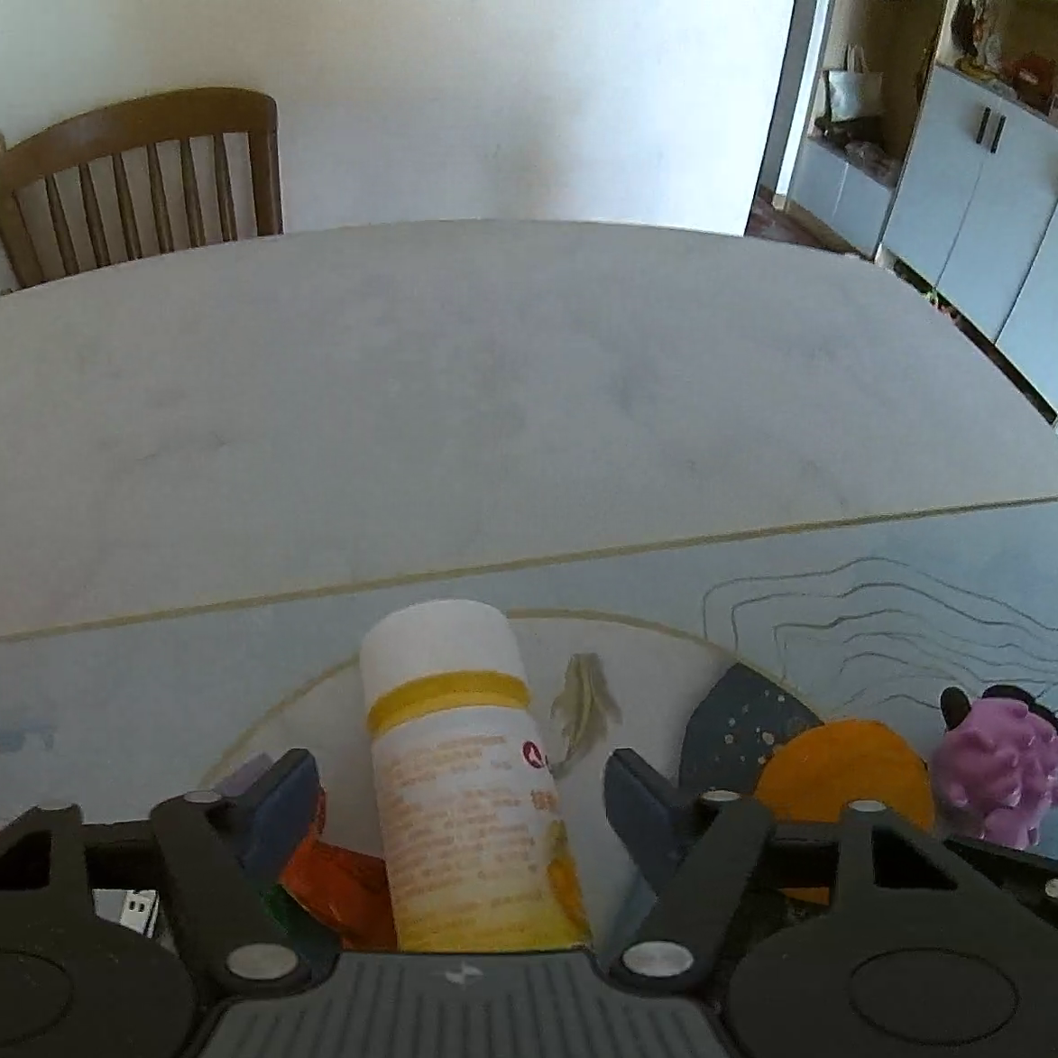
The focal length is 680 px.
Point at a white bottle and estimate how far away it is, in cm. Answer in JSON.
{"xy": [458, 775], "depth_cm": 15.1}
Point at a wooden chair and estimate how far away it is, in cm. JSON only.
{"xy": [135, 181], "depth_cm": 78.8}
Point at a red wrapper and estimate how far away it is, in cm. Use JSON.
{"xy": [334, 880], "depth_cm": 16.1}
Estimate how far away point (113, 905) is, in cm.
16.2
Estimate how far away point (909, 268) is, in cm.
185.3
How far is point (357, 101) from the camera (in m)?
0.813
